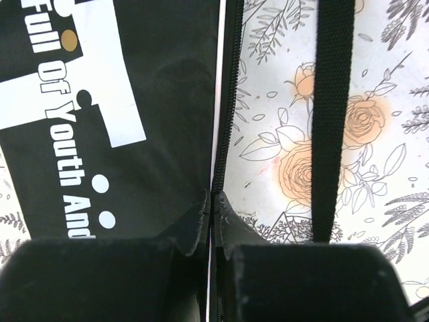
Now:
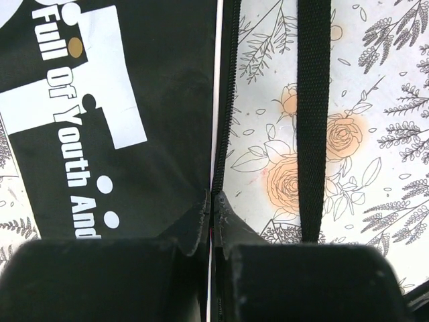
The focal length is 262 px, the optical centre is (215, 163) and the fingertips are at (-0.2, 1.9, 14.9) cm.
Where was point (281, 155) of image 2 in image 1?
[294, 143]
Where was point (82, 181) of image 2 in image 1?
[75, 180]
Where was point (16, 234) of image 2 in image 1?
[13, 228]
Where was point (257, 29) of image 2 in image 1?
[268, 3]
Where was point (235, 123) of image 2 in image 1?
[244, 108]
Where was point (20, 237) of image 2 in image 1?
[17, 231]
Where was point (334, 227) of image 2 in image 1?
[353, 220]
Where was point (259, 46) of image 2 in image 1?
[271, 22]
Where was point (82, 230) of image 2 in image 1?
[75, 230]
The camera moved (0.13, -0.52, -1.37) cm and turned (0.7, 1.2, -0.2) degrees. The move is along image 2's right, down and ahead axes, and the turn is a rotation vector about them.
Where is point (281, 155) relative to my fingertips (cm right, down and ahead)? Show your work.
In image 1: (294, 143)
Lens distortion: small
With the camera's turn undone = (294, 143) rotated by (-0.7, -1.2, 0.2) degrees = (288, 147)
Parallax in y = 147 - 155 = -8 px, too small to triangulate
Estimated depth ≈ 17.4 cm
Right of the camera = (x - centre x) · depth / focal length = (281 - 215) · 17.4 / 262 = 4.4 cm
Down from the camera = (y - centre y) · depth / focal length = (155 - 163) · 17.4 / 262 = -0.5 cm
Offset = (right, down, depth) - fingertips = (4.4, -0.5, 17.4) - (-0.2, 1.9, 14.9) = (4.6, -2.4, 2.5) cm
Would closing now pinch that exact spot? no
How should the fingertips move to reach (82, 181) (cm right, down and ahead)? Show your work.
In image 1: (75, 180)
Lens distortion: too large to triangulate
Estimated depth ≈ 17.9 cm
Right of the camera = (x - centre x) · depth / focal length = (82 - 215) · 17.9 / 262 = -9.1 cm
Down from the camera = (y - centre y) · depth / focal length = (181 - 163) · 17.9 / 262 = 1.2 cm
Offset = (right, down, depth) - fingertips = (-9.1, 1.2, 17.9) - (-0.2, 1.9, 14.9) = (-8.9, -0.7, 3.0) cm
Would closing now pinch that exact spot? no
